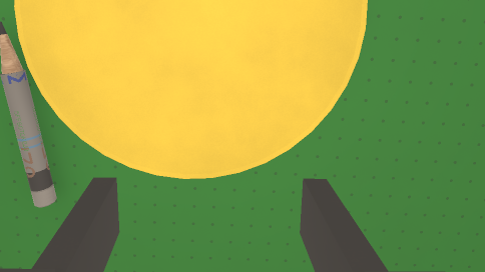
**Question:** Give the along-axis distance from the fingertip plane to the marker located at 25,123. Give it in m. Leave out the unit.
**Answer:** 0.095

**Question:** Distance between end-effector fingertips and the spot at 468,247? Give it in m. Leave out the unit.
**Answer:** 0.250

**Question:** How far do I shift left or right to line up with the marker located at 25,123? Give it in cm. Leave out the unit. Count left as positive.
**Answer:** +11.8

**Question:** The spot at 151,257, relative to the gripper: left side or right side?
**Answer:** left

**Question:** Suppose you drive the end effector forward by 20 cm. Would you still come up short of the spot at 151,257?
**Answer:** no

